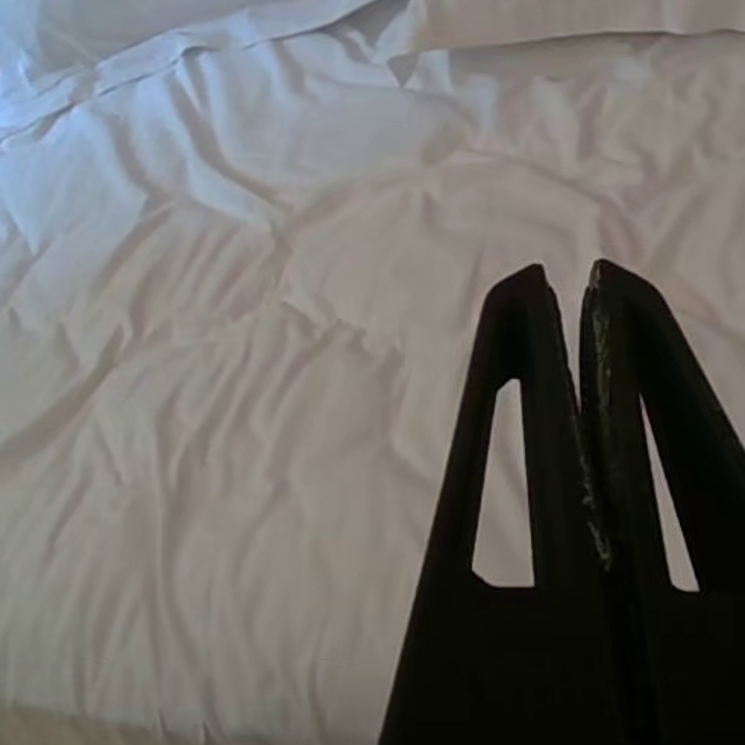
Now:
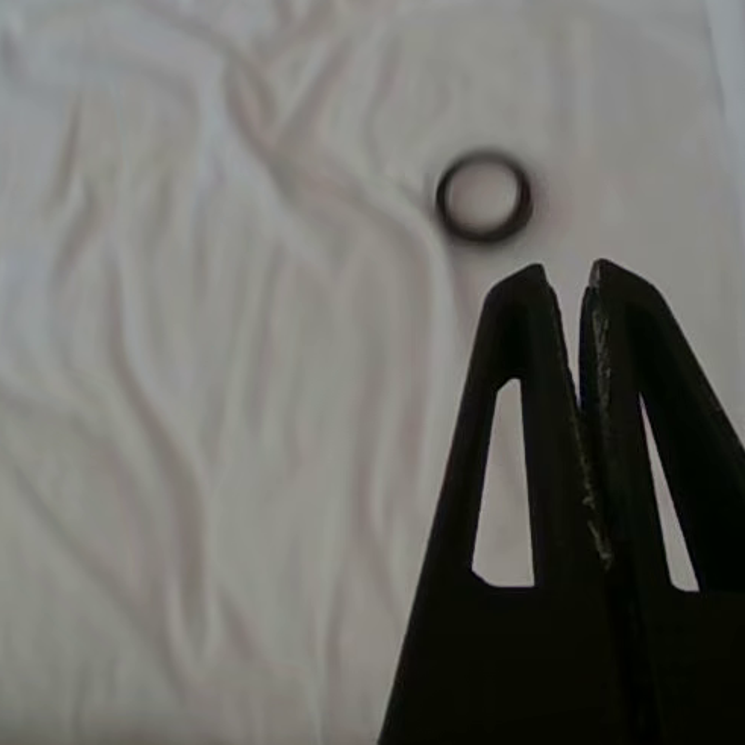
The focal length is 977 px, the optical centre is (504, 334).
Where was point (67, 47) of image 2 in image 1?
[474, 206]
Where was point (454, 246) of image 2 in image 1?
out of view
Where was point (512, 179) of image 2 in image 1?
out of view
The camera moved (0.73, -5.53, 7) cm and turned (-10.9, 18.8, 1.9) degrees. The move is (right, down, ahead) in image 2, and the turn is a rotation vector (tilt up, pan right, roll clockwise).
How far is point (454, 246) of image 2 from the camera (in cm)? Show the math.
Same point in image 1: out of view, so can't triangulate
Depth ≈ 56.3 cm
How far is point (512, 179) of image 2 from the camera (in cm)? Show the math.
Same point in image 1: out of view, so can't triangulate
Depth ≈ 56.7 cm
